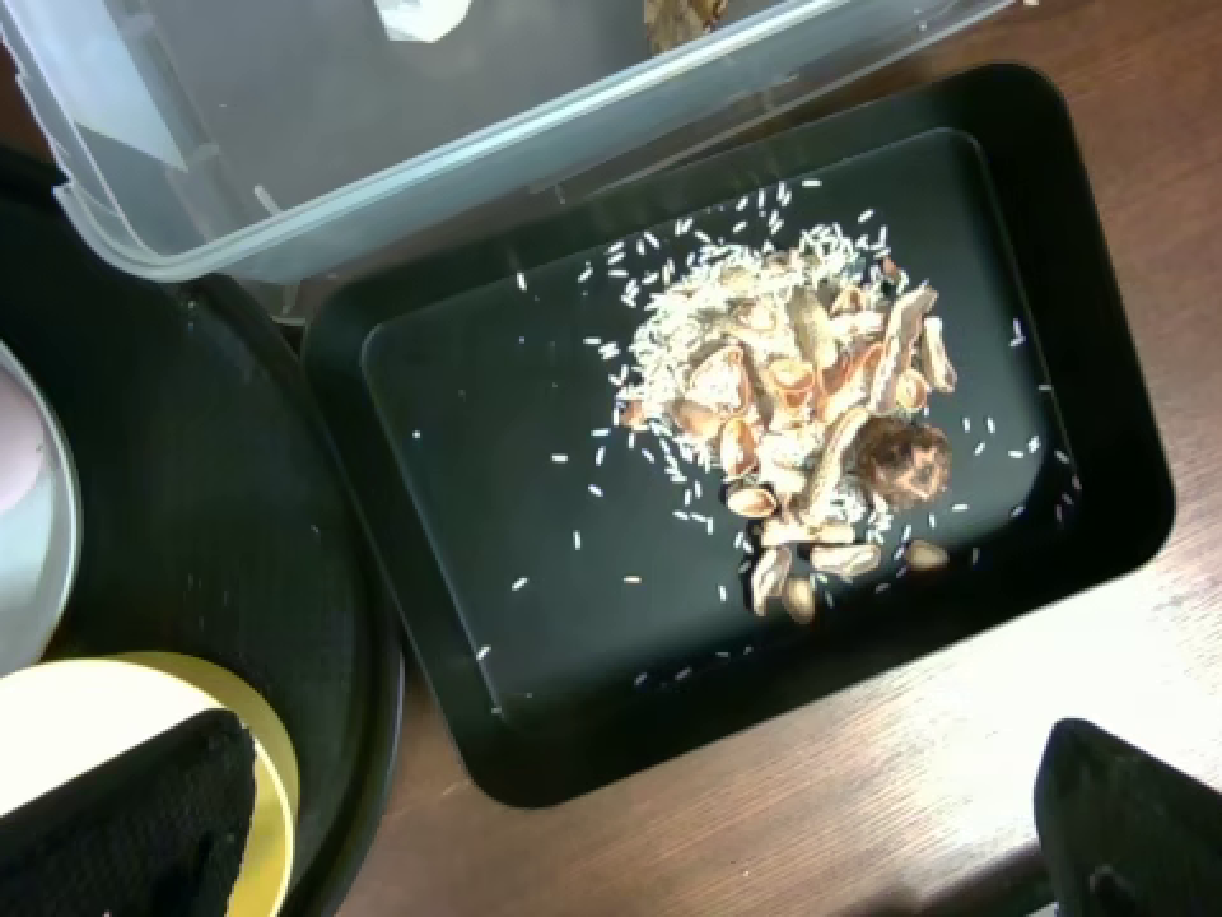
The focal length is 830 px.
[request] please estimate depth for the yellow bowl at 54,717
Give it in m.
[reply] I'd estimate 0.26 m.
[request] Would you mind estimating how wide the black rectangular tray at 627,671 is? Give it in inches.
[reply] Looks like 11 in.
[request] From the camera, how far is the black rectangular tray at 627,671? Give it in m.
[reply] I'd estimate 0.32 m.
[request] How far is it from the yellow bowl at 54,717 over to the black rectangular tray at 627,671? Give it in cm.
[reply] approx 19 cm
